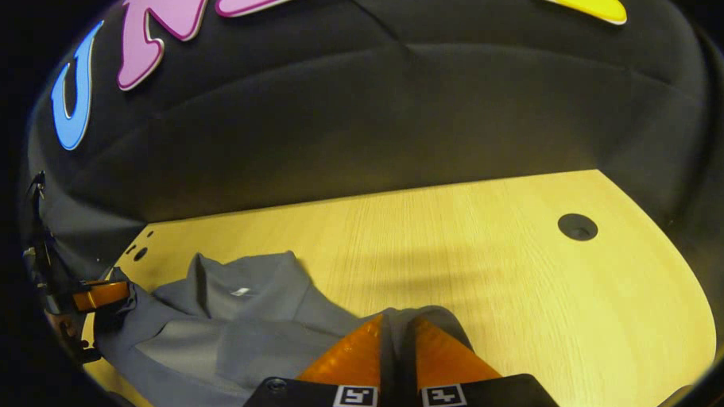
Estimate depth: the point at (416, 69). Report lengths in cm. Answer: 22.7 centimeters.
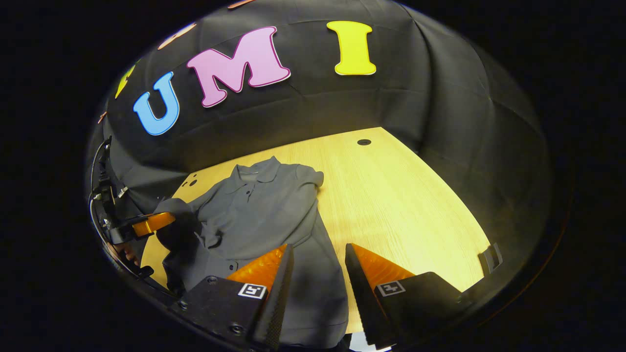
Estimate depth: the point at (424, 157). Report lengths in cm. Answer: 61.8 centimeters.
